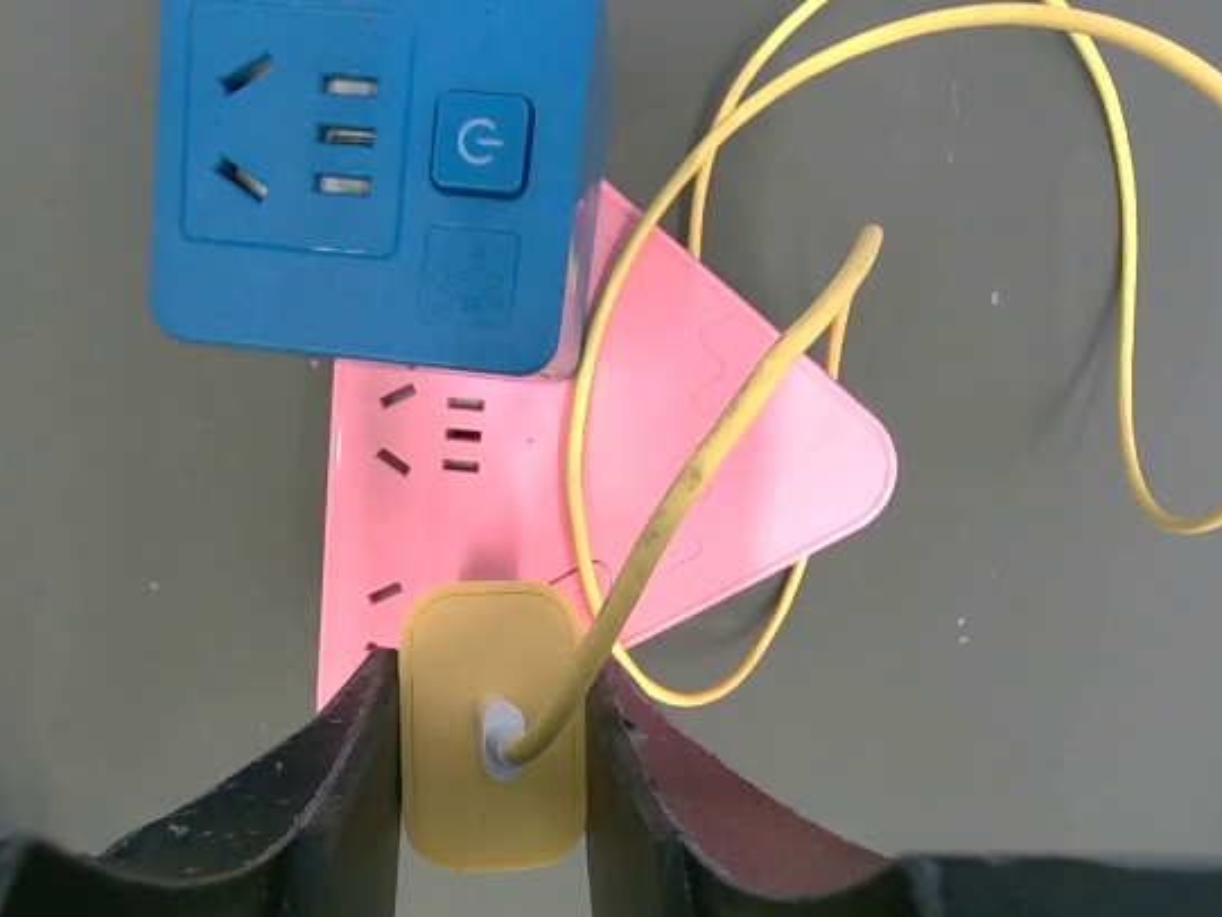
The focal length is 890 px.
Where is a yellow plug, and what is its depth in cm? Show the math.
Position in the image: (489, 649)
Opposite edges: (489, 583), (495, 867)
Span in the image = sqrt((495 - 489)^2 + (867 - 583)^2) = 284 px
Actual span ≈ 4.2 cm
Distance from the camera = focal length * actual span / span in the image = 890 * 4.2 / 284 = 13.2 cm
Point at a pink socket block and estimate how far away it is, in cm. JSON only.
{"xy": [443, 486], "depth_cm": 18.4}
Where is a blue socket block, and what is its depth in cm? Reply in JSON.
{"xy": [378, 170], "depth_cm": 11.8}
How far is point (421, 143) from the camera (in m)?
0.117
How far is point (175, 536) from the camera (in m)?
0.214
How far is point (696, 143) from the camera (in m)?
0.208
